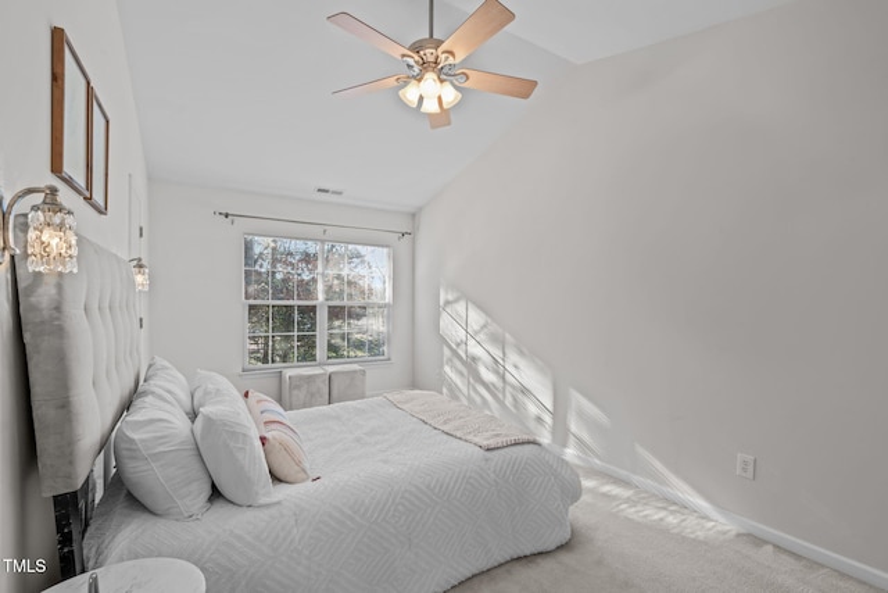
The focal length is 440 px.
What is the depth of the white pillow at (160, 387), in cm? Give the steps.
Endpoints: (135, 394), (194, 416)
Physical span ~ 31.4 cm
Span in the image = sqrt((194 - 135)**2 + (416 - 394)**2) = 63 px
Distance from the camera = focal length * physical span / span in the image = 440 * 31.4 / 63 = 219.3 cm
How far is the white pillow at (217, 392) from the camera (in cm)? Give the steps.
Endpoints: (191, 394), (241, 394)
Physical span ~ 24.9 cm
Span in the image = 241 - 191 = 50 px
Distance from the camera = focal length * physical span / span in the image = 440 * 24.9 / 50 = 219.1 cm
